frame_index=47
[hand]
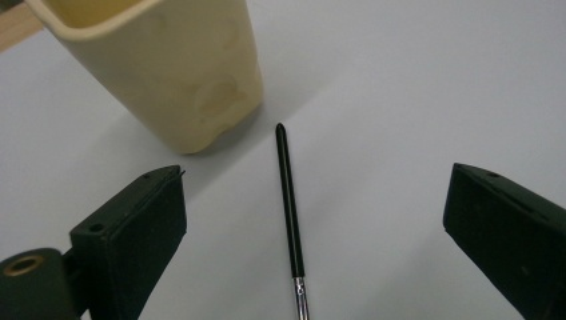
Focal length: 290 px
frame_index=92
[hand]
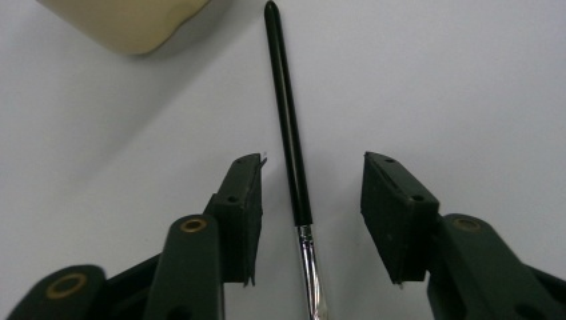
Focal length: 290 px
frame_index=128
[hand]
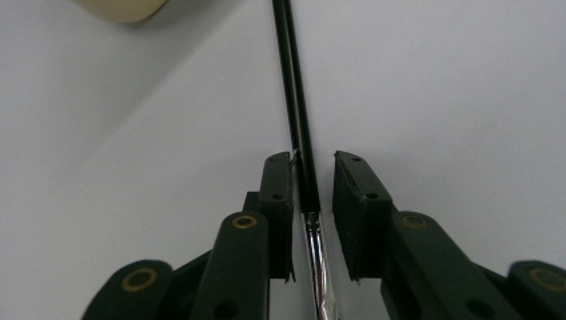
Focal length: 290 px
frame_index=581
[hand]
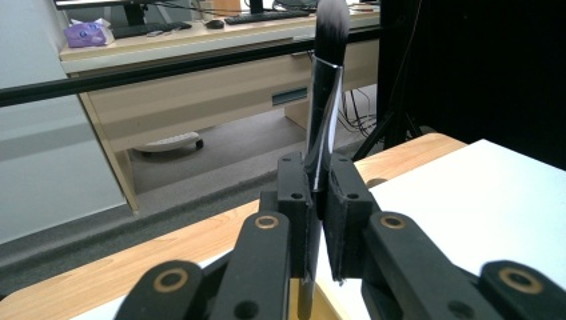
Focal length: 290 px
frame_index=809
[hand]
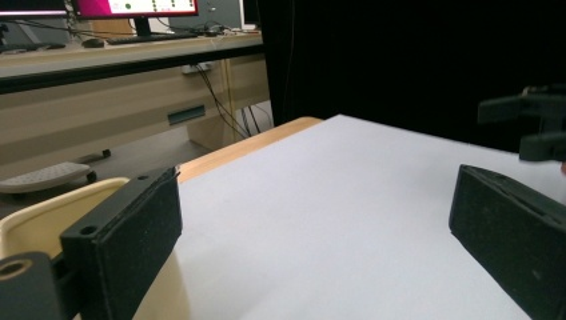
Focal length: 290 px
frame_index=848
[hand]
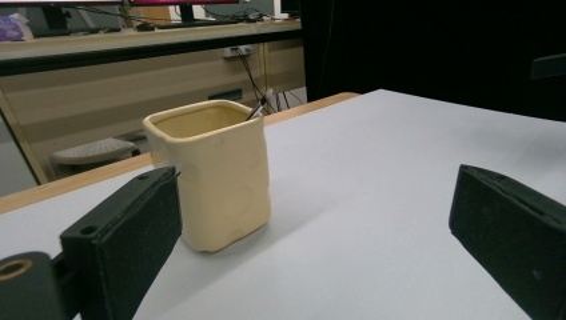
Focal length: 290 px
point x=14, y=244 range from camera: 27.3 cm
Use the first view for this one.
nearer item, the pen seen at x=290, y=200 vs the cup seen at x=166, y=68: The cup
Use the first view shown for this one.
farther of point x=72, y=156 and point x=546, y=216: Point x=72, y=156
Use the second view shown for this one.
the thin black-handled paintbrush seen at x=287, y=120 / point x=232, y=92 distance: 3.0 cm
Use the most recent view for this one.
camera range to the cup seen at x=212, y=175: 21.9 cm
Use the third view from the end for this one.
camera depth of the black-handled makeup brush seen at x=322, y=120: 8.8 cm
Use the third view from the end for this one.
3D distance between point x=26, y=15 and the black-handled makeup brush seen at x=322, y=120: 124.1 cm
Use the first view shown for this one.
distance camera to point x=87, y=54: 11.4 cm
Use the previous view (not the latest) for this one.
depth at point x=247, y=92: 178.8 cm
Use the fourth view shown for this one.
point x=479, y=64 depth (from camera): 120.3 cm
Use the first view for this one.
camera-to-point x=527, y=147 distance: 18.8 cm
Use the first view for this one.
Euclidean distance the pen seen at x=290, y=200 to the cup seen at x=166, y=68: 10.4 cm
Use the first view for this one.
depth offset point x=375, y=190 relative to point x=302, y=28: -6.3 cm
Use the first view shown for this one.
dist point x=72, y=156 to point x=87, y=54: 13.5 cm
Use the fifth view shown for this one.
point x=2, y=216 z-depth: 140.3 cm
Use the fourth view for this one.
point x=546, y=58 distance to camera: 100.4 cm
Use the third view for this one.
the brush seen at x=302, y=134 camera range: 11.4 cm
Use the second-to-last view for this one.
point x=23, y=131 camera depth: 109.5 cm
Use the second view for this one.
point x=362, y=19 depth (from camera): 13.2 cm
